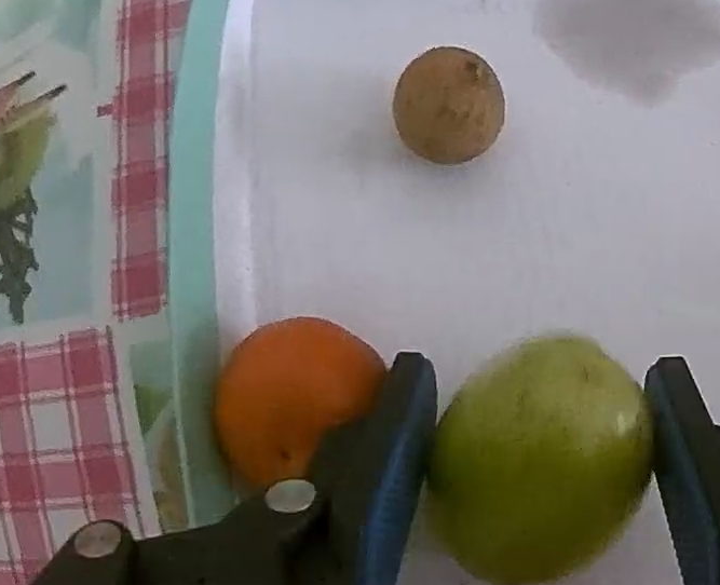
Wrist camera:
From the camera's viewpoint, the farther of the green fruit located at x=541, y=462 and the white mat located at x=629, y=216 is the white mat.
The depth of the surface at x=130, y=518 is 0.145 m.
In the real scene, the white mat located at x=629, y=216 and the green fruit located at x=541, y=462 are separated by 0.078 m, point to point.
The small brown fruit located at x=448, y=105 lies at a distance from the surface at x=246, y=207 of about 0.054 m.
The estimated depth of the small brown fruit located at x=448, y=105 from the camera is 0.136 m.
